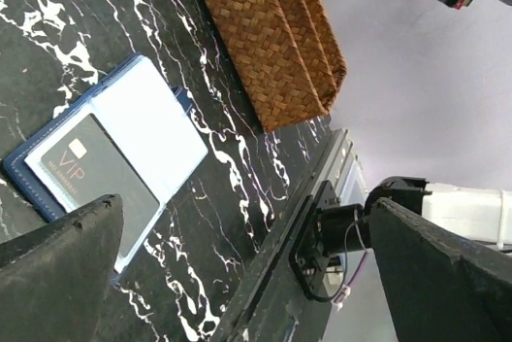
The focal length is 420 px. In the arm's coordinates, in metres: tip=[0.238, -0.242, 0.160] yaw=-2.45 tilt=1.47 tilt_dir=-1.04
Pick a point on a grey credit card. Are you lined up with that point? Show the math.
Grey credit card: at (85, 163)
Where the gripper would land, going straight down: (3, 259)
Error right in the picture ≈ 0.028 m
Error up in the picture ≈ 0.067 m
Picture right, in the arm's axes = (cos(yaw), sin(yaw)) = (cos(-2.45), sin(-2.45)) = (-0.770, -0.638)
Picture up, in the arm's axes = (-sin(yaw), cos(yaw)) = (0.638, -0.770)
Move = error right × picture right + error up × picture up = 0.028 × (-0.770, -0.638) + 0.067 × (0.638, -0.770) = (0.021, -0.069) m
Target = tip + move = (0.238, -0.242) + (0.021, -0.069) = (0.259, -0.311) m
Distance to move = √(0.021² + (-0.069)²) = 0.072 m
Lined up (within 0.02 m)? 0.072 ≥ 0.02, so no
